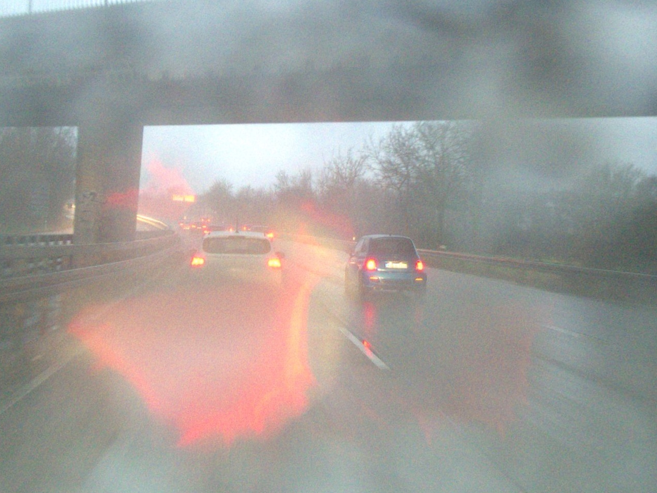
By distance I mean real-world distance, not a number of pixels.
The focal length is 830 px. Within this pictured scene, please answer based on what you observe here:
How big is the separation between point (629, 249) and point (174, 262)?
18.5m

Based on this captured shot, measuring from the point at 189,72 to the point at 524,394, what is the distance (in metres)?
13.7

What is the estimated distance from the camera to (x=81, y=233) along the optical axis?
22798 mm

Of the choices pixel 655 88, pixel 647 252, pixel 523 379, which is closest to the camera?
pixel 523 379

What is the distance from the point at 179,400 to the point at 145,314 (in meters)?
1.45

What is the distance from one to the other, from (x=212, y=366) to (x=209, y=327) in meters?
0.62

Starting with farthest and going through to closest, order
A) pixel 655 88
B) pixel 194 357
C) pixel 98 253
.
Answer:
pixel 98 253, pixel 655 88, pixel 194 357

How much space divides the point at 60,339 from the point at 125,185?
17133 mm

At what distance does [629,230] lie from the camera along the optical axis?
27244 mm

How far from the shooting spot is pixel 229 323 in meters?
13.5

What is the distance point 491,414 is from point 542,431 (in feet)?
1.72

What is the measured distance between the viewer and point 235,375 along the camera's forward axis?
13405mm

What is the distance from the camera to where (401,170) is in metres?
19.4

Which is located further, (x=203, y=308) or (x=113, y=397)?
(x=203, y=308)

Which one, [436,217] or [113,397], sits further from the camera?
[436,217]

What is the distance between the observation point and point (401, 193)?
19.3 metres

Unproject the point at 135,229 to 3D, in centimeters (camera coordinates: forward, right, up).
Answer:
(2797, -657, 55)

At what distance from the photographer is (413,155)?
19367 millimetres

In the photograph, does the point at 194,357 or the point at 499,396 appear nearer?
the point at 499,396

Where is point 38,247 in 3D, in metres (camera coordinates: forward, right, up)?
(19.66, -6.98, -0.03)

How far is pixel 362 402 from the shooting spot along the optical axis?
766 centimetres

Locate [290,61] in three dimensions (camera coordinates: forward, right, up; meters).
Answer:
(18.53, -0.86, 3.95)

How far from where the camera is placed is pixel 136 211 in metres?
27.8
